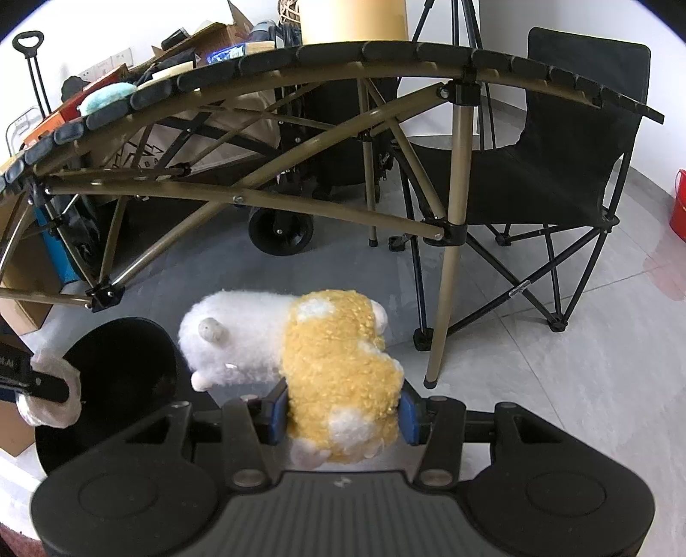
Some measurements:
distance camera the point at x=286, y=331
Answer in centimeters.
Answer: 14.6
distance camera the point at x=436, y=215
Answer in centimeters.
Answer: 33.2
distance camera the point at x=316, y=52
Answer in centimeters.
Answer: 11.6
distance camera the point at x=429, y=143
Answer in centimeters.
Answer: 124.5
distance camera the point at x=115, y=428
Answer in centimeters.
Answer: 35.3
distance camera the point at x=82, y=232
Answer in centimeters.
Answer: 64.3
